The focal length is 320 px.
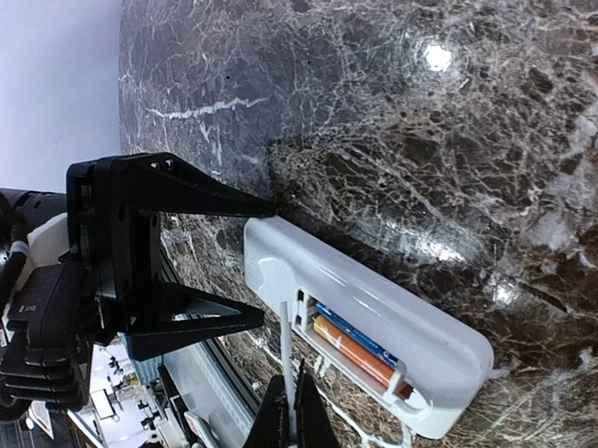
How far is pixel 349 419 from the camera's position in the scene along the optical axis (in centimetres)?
15.7

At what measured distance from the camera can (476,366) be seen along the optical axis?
7.3 cm

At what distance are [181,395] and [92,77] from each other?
0.761 m

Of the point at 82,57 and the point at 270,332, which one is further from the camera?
the point at 82,57

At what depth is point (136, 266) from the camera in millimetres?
178

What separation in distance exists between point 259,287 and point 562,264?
13.6 cm

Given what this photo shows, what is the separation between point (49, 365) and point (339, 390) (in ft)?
0.469

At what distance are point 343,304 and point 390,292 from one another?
18mm

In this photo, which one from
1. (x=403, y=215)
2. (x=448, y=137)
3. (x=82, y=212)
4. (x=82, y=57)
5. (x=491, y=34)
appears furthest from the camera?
(x=82, y=57)

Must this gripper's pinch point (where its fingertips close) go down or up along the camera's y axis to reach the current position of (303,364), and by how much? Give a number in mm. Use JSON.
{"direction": "down", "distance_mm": 33}

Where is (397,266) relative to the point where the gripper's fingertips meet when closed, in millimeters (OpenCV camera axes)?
(39, -36, 20)

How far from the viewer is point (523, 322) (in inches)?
2.98

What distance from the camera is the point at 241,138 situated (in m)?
0.183

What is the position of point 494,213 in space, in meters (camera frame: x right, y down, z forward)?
(0.059, -0.003, 0.079)

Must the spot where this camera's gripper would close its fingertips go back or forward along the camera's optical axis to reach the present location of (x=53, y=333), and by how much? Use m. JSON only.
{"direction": "back", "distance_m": 0.026}

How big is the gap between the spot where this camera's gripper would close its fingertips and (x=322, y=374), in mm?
84

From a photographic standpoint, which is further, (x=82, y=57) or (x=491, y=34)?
(x=82, y=57)

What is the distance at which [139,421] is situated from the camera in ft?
9.248

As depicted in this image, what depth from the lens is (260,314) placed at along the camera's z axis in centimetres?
18.1

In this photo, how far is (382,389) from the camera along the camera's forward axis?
0.098 metres

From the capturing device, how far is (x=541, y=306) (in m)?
0.071

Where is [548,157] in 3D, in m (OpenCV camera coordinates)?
(0.067, -0.017, 0.063)

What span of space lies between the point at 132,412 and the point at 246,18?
383.3cm

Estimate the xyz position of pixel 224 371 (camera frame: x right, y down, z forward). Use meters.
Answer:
(-0.072, 0.162, 0.324)

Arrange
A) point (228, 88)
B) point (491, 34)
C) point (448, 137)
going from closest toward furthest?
point (491, 34), point (448, 137), point (228, 88)

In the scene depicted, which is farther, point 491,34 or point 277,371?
point 277,371

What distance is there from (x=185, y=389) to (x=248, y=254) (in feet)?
1.935
